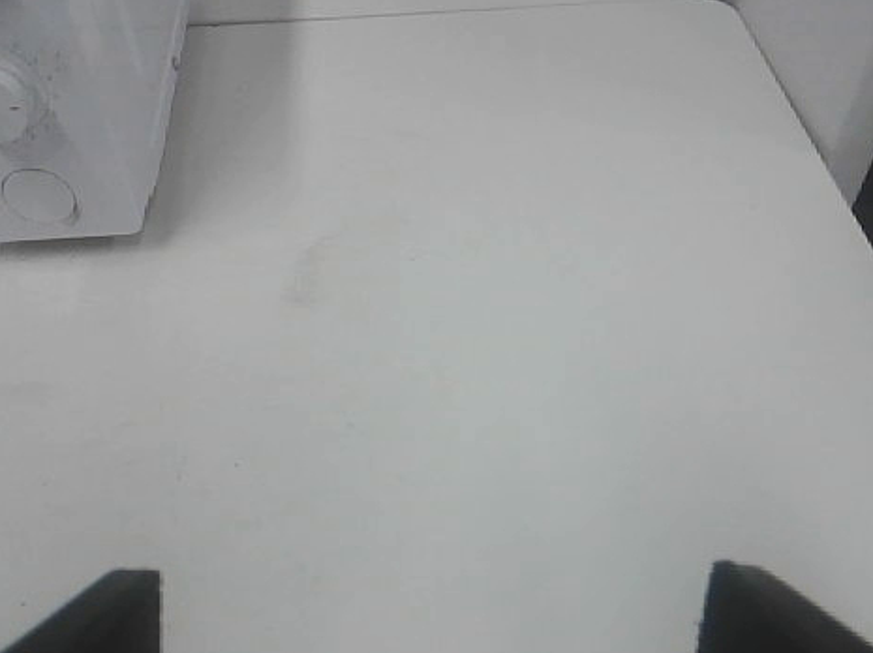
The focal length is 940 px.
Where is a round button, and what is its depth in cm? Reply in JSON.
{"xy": [40, 196], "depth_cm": 48.5}
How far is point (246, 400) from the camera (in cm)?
45.5
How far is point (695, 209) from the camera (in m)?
0.543
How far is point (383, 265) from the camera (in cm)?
51.5
